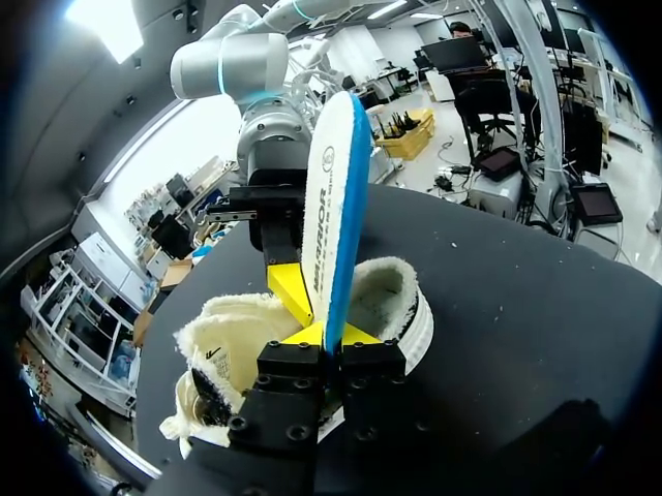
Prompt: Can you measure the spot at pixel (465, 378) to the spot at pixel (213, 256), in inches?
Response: Around 21.5 in.

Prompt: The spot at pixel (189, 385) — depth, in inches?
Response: It's roughly 4.0 in from the lens.

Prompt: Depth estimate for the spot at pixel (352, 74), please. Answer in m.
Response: About 4.327 m.

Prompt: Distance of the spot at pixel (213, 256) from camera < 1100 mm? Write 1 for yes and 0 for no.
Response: 1

